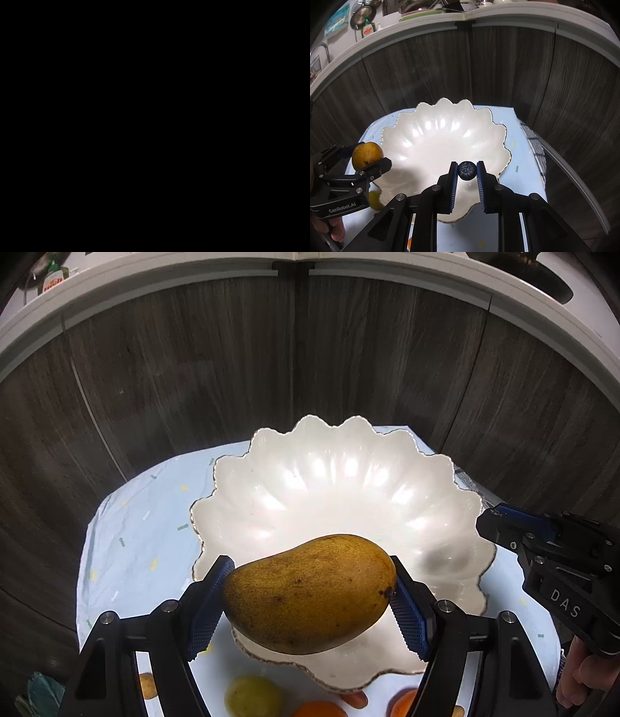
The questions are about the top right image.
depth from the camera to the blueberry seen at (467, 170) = 0.12 metres.
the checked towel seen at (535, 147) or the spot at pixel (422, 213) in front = The spot at pixel (422, 213).
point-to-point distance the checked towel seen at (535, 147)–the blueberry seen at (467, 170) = 0.22 metres.
